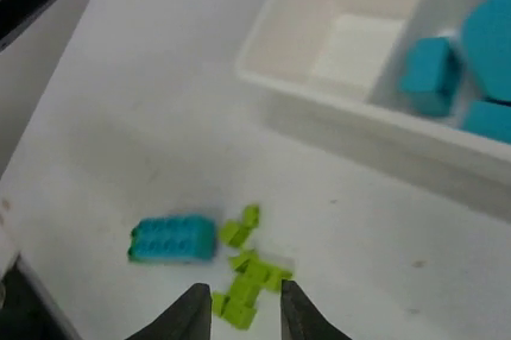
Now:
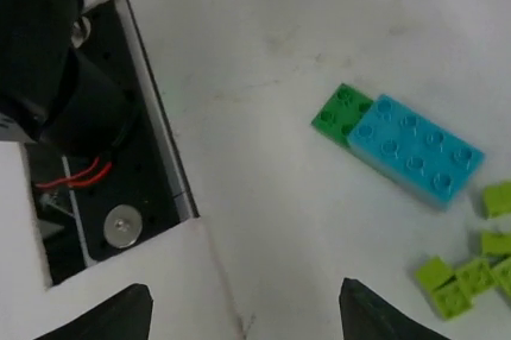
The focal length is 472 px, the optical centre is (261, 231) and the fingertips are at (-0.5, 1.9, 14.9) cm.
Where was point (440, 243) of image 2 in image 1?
[215, 281]
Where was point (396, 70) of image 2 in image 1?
[160, 199]
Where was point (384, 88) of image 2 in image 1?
[159, 213]
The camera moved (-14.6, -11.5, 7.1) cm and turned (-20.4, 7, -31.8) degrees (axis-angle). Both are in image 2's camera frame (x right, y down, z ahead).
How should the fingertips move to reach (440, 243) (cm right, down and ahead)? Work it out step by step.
Same point in image 1: (215, 281)
Lens distortion: small
With the camera's turn undone = (215, 281) rotated by (20.4, -7, 31.8) degrees = (182, 67)
Shift in x = 182 − 440 = -258 px
Pixels from centre = 182 − 261 = -79 px
Depth = (focal length × move right − pixels from centre × move ahead) / shift = (472 × (-14.6) − (-79) × 7.1) / (-258) = (-6891.2 − (-560.9)) / (-258) = -6330.3 / (-258) = 24.5 cm
Right of the camera = (x − centre x) × depth / focal length = (440 − 261) × 24.5 / 472 = 9.3 cm
Down from the camera = (y − centre y) × depth / focal length = (243 − 231) × 24.5 / 472 = 0.6 cm
From the fingertips = (right, down, depth) − fingertips = (9.3, 0.6, 24.5) − (-0.5, 1.9, 14.9) = (9.8, -1.3, 9.6) cm
Between the fingers? no
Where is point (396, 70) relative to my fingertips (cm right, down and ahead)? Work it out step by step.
Same point in image 1: (160, 199)
Lens distortion: small
With the camera's turn undone = (160, 199) rotated by (20.4, -7, 31.8) degrees = (173, -53)
Shift in x = 173 − 396 = -223 px
Pixels from centre = 173 − 261 = -88 px
Depth = (focal length × move right − pixels from centre × move ahead) / shift = (472 × (-14.6) − (-88) × 7.1) / (-223) = (-6891.2 − (-624.8)) / (-223) = -6266.4 / (-223) = 28.1 cm
Right of the camera = (x − centre x) × depth / focal length = (396 − 261) × 28.1 / 472 = 8.0 cm
Down from the camera = (y − centre y) × depth / focal length = (70 − 231) × 28.1 / 472 = -9.6 cm
From the fingertips = (right, down, depth) − fingertips = (8.0, -9.6, 28.1) − (-0.5, 1.9, 14.9) = (8.5, -11.5, 13.2) cm
Between the fingers? no
